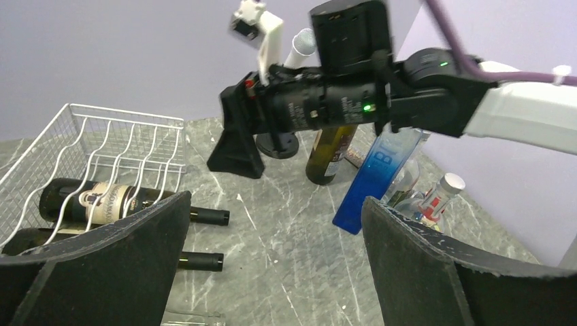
Who's farther from the camera here, the point at (360, 184) or the point at (98, 135)?
a: the point at (360, 184)
b: the point at (98, 135)
b

What's the straight distance from the point at (124, 160) over to the point at (130, 171)?
a: 0.084 metres
b: 0.057 metres
c: 0.038 metres
c

How far into the scene is the point at (137, 109), counting from the camera?
a: 0.701 metres
b: 0.401 metres
c: 0.131 metres
d: 0.229 metres
a

Can you tell if the point at (124, 160) is more than 1 metre away from the camera?
a: No
b: Yes
a

Looking at this photo, what's the depth of the point at (125, 43)?
a: 0.591 metres
b: 0.334 metres
a

